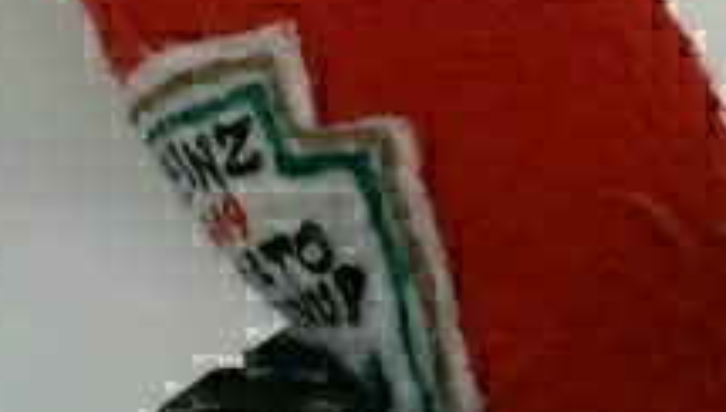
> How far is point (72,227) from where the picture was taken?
21.5cm.
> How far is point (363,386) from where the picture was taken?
12.9cm.
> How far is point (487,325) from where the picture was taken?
13.0cm.
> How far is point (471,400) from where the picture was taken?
13.1cm.
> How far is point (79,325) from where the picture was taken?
21.1cm.
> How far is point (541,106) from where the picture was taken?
12.3cm.
